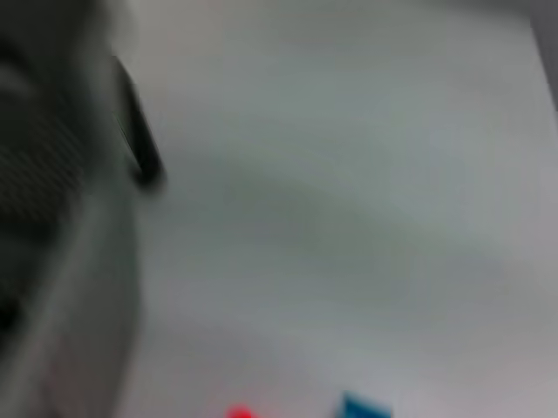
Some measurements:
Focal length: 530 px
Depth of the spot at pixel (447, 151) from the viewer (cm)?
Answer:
46.2 centimeters.
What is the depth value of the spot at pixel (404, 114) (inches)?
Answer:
19.1 inches.
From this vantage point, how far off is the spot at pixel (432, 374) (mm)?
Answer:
333 millimeters.
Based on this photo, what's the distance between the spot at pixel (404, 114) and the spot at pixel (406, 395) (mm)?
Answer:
262 millimeters.
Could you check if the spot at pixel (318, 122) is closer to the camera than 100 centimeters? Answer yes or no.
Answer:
Yes.
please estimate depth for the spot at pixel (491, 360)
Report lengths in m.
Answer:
0.343 meters.
